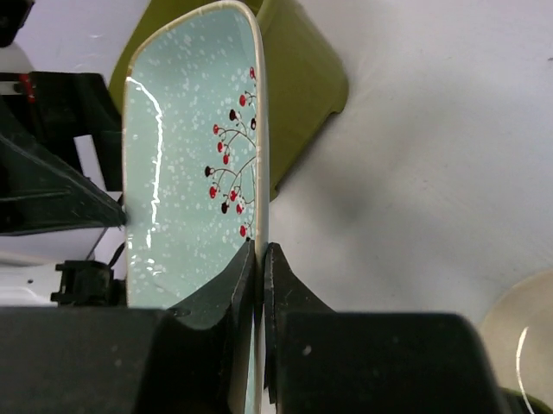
Prompt: ok so the surface at [63, 24] and the teal tray near [186, 172], which one is further away from the camera in this shot
Response: The surface at [63, 24].

Prompt: The surface at [155, 373] is how far from the camera?
Response: 1.2 in.

Prompt: How far does the surface at [450, 210] lie from the point of view of this shot?
Response: 11.9 in.

